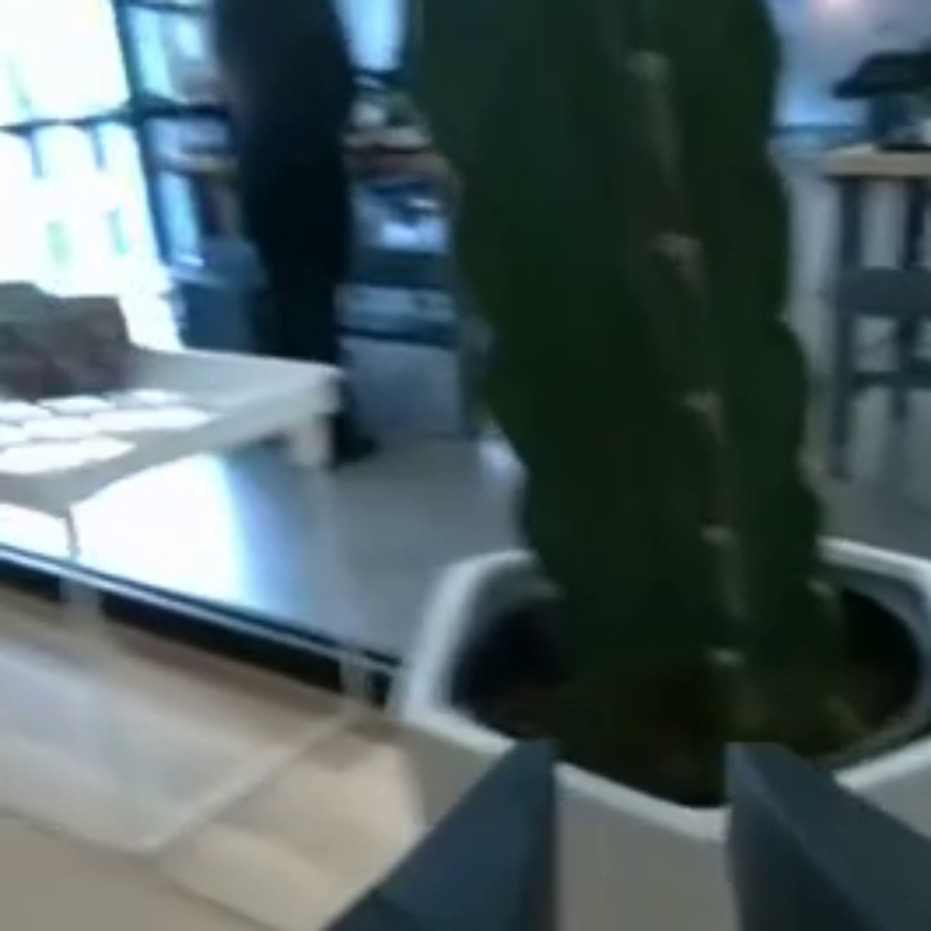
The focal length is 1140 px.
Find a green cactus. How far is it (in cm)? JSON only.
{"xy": [589, 89], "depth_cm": 19.8}
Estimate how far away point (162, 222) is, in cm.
394.1
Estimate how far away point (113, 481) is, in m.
0.363
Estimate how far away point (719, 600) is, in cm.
23.4
